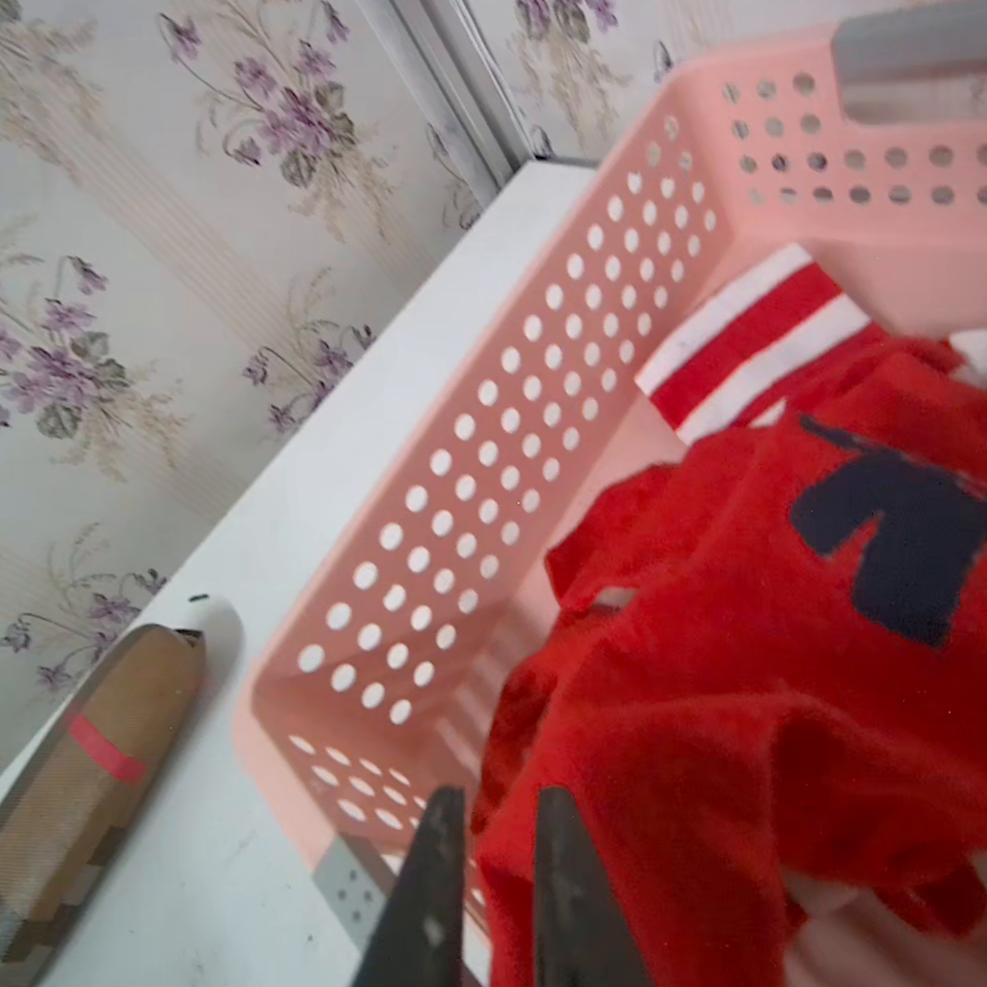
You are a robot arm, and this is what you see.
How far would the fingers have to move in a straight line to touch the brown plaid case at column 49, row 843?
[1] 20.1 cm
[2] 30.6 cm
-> [2] 30.6 cm
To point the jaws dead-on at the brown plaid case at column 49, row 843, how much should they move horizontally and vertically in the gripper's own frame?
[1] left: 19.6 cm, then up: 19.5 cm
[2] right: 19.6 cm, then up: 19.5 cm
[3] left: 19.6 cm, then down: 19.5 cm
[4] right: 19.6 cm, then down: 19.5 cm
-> [3] left: 19.6 cm, then down: 19.5 cm
